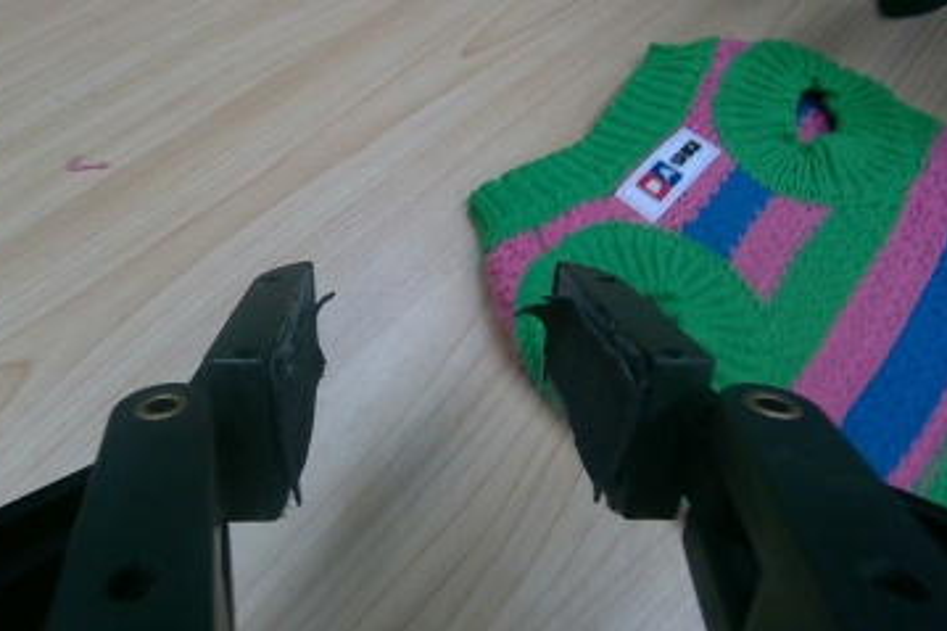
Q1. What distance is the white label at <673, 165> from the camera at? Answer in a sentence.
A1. The white label at <673, 165> is at a depth of 6.7 in.

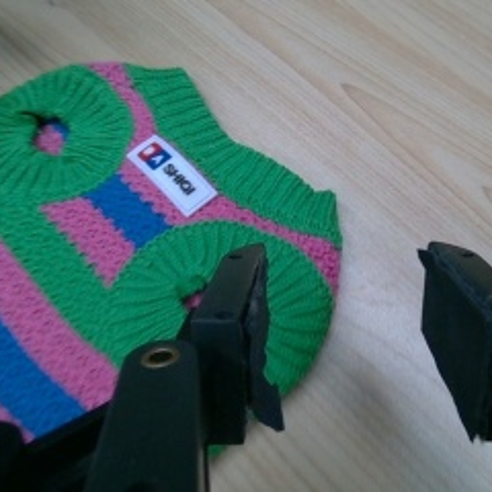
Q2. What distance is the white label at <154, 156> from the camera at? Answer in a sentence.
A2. The white label at <154, 156> is at a depth of 6.5 in.

